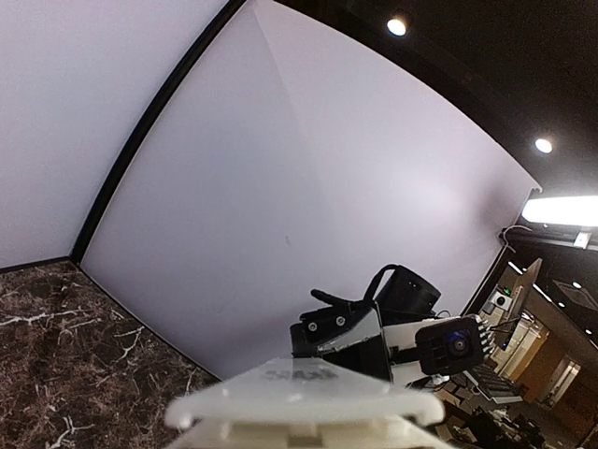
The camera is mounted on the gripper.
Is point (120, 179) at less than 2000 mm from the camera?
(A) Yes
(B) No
A
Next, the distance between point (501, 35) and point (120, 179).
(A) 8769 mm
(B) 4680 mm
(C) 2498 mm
C
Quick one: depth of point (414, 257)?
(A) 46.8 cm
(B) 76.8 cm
B
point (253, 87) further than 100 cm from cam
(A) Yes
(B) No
B
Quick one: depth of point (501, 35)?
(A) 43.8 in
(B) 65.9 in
B
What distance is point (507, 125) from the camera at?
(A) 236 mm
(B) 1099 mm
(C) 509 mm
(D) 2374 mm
D
